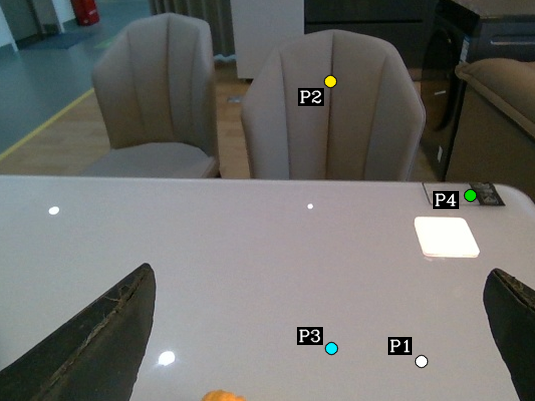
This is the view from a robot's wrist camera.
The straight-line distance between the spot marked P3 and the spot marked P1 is 11 centimetres.
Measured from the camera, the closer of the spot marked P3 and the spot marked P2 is the spot marked P3.
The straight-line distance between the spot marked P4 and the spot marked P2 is 44 centimetres.
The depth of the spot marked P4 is 76 centimetres.
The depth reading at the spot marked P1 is 47 centimetres.
